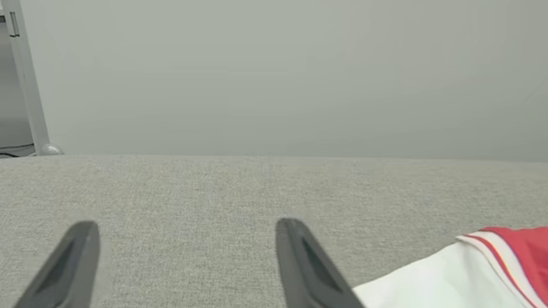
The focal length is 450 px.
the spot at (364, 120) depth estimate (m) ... 0.631
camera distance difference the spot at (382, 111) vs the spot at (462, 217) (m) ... 0.290
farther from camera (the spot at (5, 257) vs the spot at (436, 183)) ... spot at (436, 183)
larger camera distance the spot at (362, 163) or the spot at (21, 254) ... spot at (362, 163)
